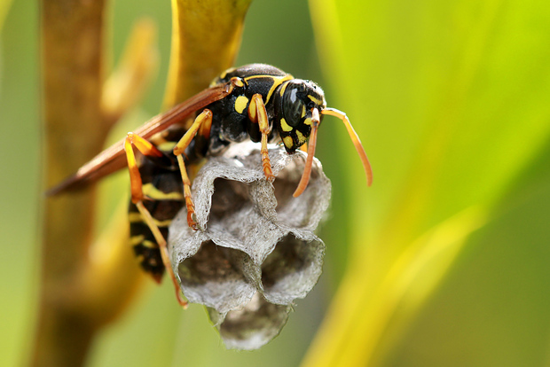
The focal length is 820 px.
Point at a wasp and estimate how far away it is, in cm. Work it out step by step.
Location: (208, 136)
Edges: (49, 191), (320, 88)
Span in pixels = √((320 − 49)² + (191 − 88)²) = 290 px
Real span ≈ 1.7 cm
Distance from the camera = focal length × real span / span in pixels = 820 × 1.7 / 290 = 4.8 cm
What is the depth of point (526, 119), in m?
0.046
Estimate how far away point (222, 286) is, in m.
0.045
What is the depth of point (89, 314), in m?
0.053
